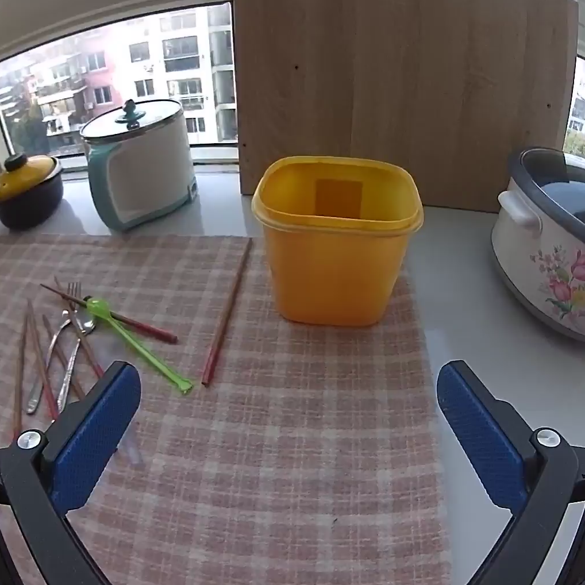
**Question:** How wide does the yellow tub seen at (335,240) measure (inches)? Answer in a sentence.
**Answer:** The width across the yellow tub seen at (335,240) works out to 4.7 inches.

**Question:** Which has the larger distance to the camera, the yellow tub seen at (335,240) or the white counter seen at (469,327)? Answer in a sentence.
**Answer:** Of the two, the yellow tub seen at (335,240) and the white counter seen at (469,327), the farther is the white counter.

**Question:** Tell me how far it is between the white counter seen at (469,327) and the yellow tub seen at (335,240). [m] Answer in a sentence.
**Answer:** The distance separating the white counter seen at (469,327) and the yellow tub seen at (335,240) is roughly 0.209 metres.

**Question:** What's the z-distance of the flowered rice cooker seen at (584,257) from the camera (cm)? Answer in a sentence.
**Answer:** The flowered rice cooker seen at (584,257) is at a depth of 26.3 centimetres.

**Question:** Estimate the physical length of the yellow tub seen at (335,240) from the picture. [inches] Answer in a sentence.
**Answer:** Measured along its longest side, the yellow tub seen at (335,240) is about 6.8 inches.

